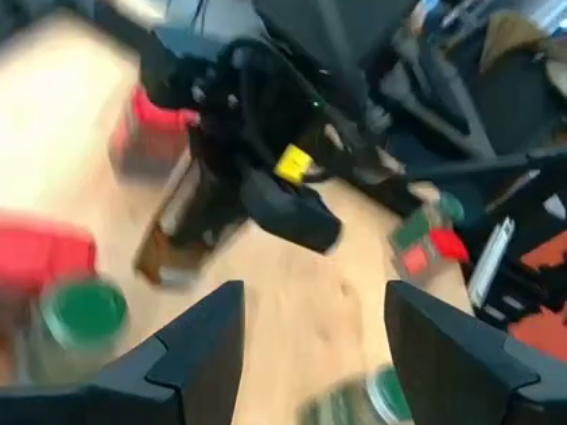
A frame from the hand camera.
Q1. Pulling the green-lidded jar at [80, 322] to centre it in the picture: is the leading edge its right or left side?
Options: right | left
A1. right

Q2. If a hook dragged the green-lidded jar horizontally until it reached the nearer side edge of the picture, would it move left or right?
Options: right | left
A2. left

